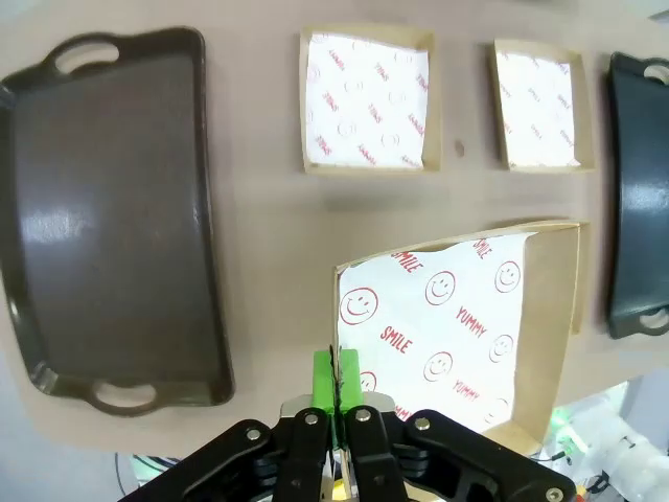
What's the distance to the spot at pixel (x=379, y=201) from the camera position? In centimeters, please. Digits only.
38
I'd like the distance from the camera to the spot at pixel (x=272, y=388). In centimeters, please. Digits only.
41
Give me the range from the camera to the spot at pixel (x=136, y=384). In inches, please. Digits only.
15
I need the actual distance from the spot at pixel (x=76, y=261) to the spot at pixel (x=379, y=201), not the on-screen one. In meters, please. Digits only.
0.34
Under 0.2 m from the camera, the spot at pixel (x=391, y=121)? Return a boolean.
False
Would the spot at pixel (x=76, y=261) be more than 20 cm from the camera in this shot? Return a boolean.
True
